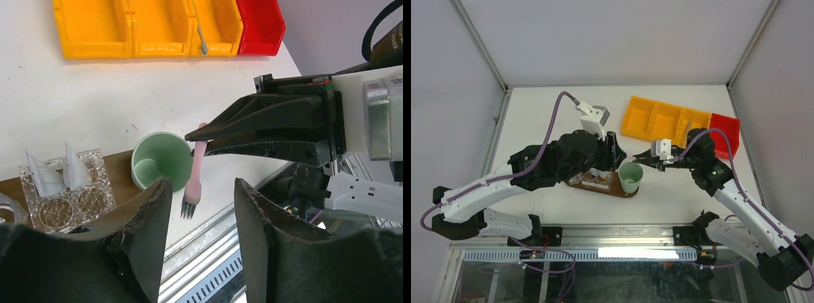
From where the camera sits, does the mint-green cup seen at 162,165 lie nearer than pixel 108,195? No.
What is the distance between the camera and the tray seen at 118,169? A rough figure will do. 43 cm.
Could you figure out which of pixel 160,77 and pixel 204,151 is farther away? Pixel 160,77.
